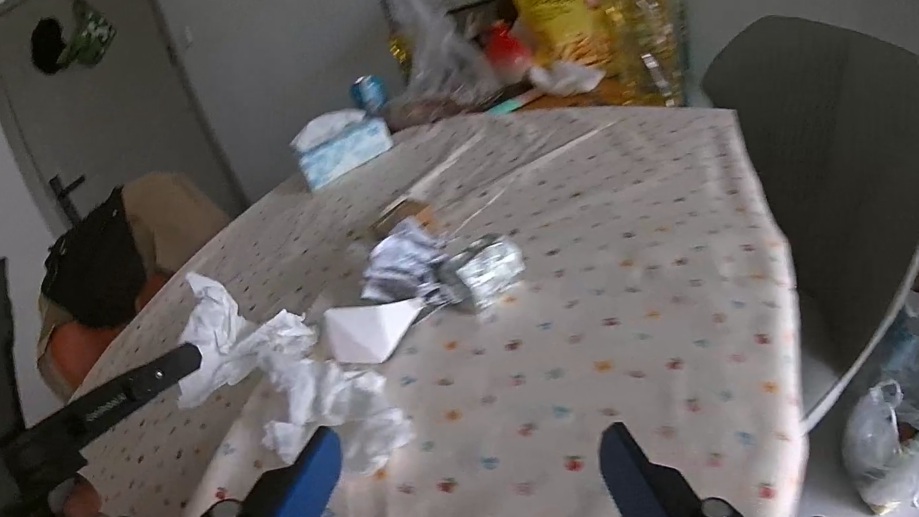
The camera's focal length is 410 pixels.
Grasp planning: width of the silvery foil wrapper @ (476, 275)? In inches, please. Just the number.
1.4
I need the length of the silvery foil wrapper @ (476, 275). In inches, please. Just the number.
2.0
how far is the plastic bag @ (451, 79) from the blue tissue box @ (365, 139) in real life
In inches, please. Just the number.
8.5
